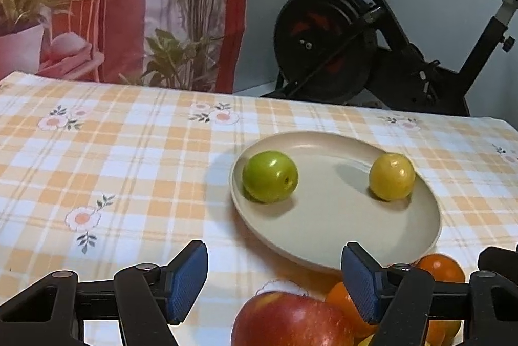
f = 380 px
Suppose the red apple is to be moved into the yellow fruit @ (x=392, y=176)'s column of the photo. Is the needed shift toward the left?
no
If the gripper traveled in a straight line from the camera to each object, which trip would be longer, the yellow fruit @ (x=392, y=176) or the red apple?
the yellow fruit
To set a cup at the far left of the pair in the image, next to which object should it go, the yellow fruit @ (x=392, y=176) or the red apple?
the red apple
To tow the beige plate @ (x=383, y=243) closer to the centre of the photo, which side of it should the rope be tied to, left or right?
left
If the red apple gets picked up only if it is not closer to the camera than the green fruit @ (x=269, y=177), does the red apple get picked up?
no
